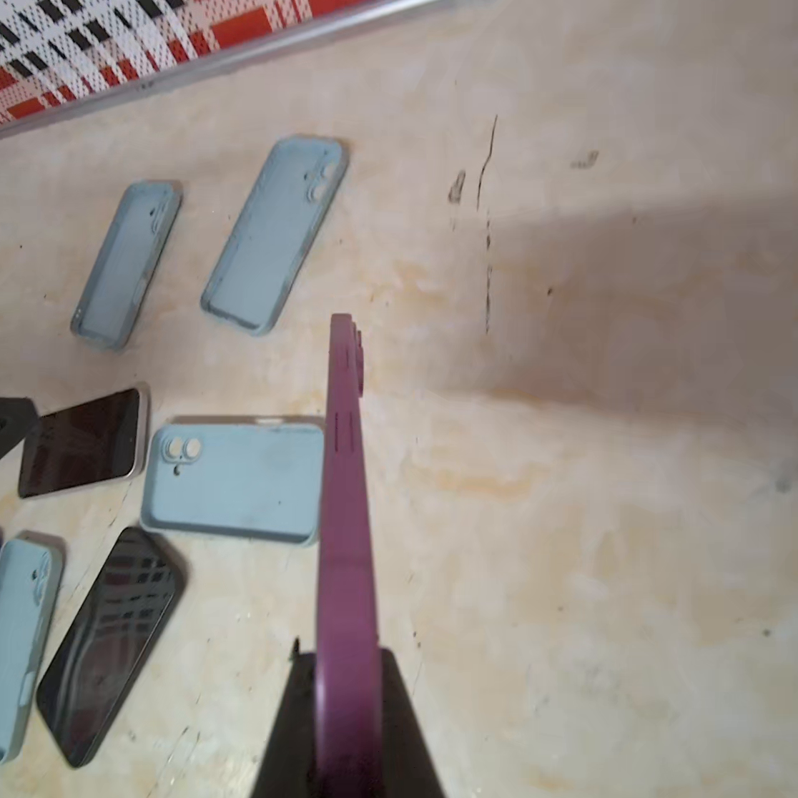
(1) Does moving the grey-blue case located at (274, 230) to the image centre require increasing its x-coordinate?
Solution: Yes
(2) If the grey-blue case located at (274, 230) swapped spots with whatever lies at the centre of the frame, would the grey-blue case located at (274, 230) head right or left?
Solution: Right
